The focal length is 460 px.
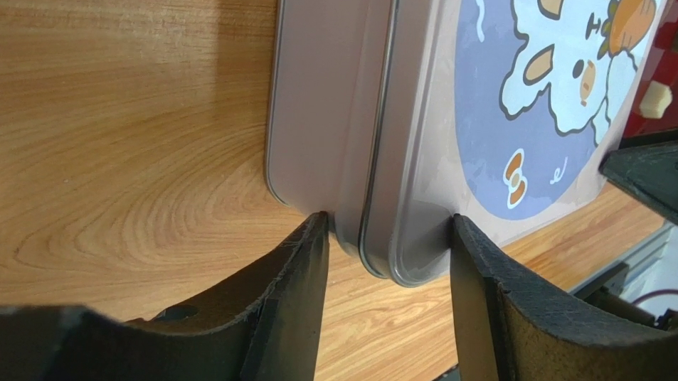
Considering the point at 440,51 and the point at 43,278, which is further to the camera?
the point at 43,278

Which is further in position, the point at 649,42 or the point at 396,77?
the point at 649,42

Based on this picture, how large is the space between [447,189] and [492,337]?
0.059 metres

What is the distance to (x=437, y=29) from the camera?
108mm

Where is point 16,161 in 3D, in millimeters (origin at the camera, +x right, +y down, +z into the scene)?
(-83, -8, 129)

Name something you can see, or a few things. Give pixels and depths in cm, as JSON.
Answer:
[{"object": "base wall", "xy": [336, 101], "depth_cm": 13.2}]

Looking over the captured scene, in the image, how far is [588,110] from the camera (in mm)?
187

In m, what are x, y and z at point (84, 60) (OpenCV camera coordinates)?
(-0.067, -0.035, 0.128)

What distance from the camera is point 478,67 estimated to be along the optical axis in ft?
0.408

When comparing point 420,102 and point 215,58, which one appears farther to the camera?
point 215,58

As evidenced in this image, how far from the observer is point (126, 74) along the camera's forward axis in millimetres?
135

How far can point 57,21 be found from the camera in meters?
0.121

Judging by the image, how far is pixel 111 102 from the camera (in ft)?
0.446

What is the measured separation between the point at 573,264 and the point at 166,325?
1.485ft

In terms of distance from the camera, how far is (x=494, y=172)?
151 mm

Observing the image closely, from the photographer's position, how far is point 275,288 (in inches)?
3.47

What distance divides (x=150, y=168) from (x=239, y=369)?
0.336 feet
